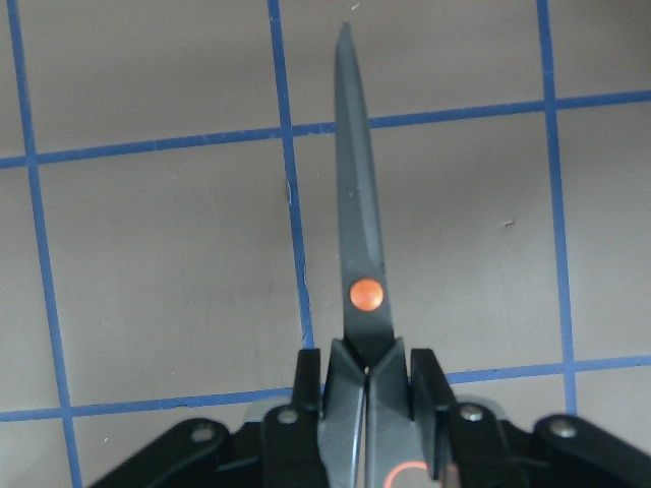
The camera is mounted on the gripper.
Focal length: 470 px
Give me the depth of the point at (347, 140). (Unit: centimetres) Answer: 14.7 cm
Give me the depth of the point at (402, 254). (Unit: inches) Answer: 17.1 in
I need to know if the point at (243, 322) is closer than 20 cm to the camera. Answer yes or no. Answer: No
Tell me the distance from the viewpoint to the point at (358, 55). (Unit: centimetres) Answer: 43.3 cm
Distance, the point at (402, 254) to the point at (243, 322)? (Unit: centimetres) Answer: 16.0 cm
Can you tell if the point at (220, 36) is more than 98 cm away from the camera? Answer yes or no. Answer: No
